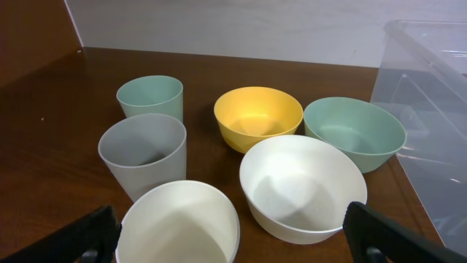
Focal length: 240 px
quick check: the cream cup at 179,226 left or right of the tool tip
Answer: left
Determine, in the wrist camera frame, whether the TCP must shift up or down to point straight at the cream cup at 179,226.
Answer: down
